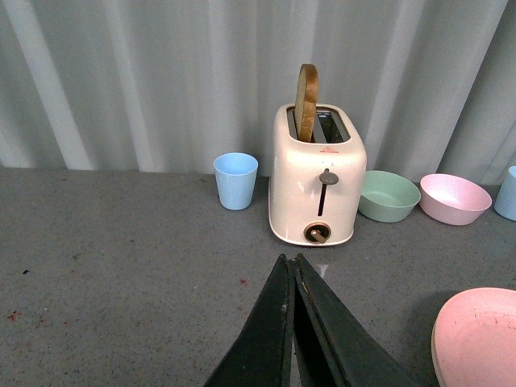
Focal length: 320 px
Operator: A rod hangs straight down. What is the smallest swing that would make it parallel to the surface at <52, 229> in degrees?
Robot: 90°
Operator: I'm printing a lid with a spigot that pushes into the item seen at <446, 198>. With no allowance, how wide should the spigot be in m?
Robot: 0.112 meters
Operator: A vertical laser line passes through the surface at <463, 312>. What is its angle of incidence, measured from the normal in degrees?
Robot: 49°
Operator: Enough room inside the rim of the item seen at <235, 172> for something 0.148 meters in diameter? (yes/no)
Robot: no
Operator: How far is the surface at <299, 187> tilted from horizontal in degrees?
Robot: 90°
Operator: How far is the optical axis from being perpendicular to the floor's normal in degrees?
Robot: 33°
